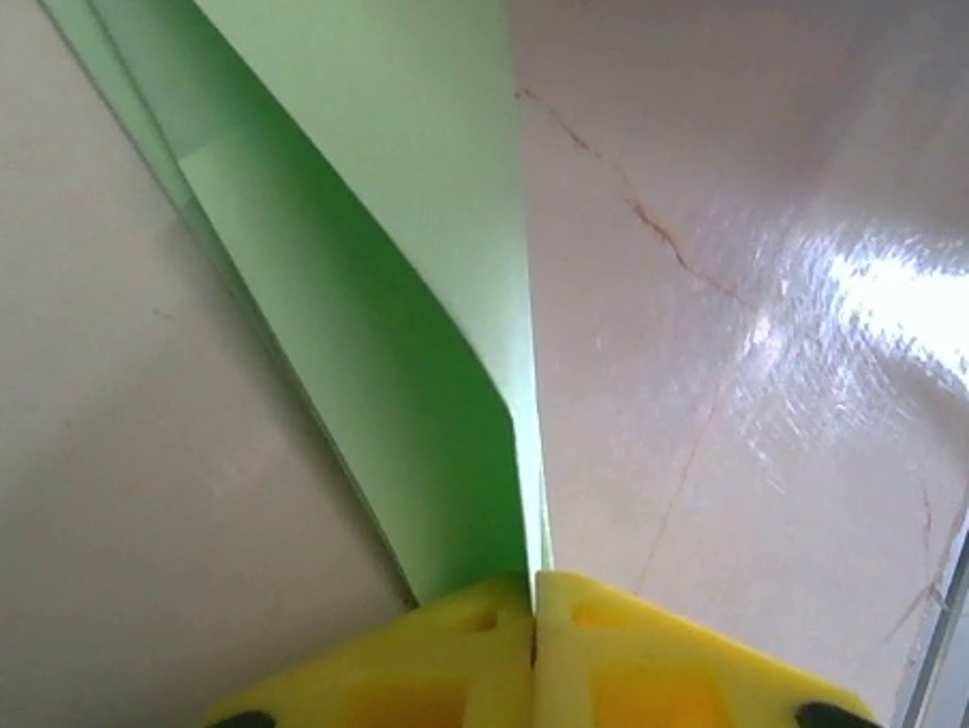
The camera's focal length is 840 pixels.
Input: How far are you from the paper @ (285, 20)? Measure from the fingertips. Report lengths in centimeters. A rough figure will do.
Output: About 7 cm.
